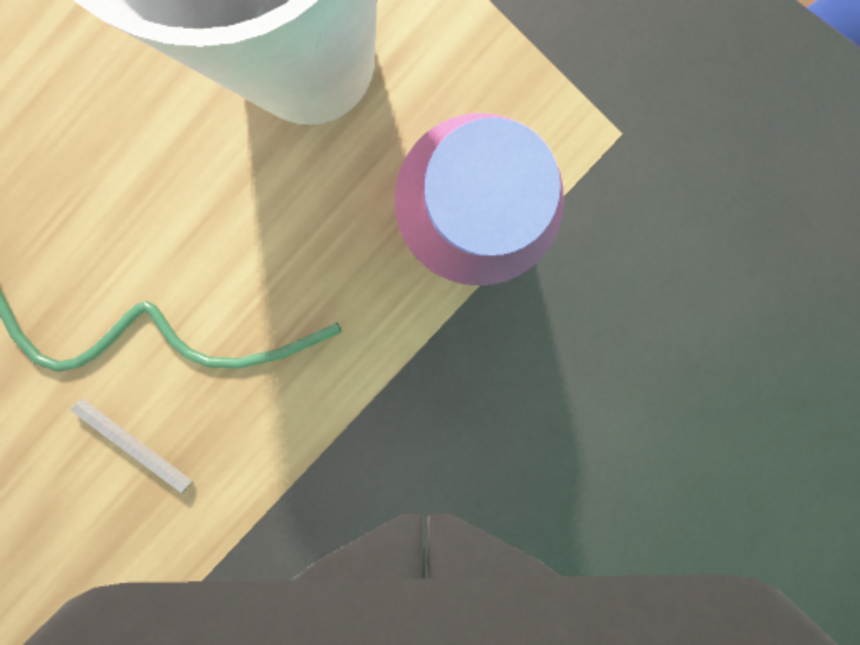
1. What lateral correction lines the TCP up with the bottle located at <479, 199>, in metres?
right: 0.012 m
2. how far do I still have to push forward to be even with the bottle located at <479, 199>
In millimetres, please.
approximately 8 mm
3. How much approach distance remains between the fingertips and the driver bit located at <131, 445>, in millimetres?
approximately 97 mm
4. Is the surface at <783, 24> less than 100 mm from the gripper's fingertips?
no
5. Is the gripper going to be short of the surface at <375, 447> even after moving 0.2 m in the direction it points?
no
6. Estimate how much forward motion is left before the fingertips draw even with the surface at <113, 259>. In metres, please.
approximately 0.103 m
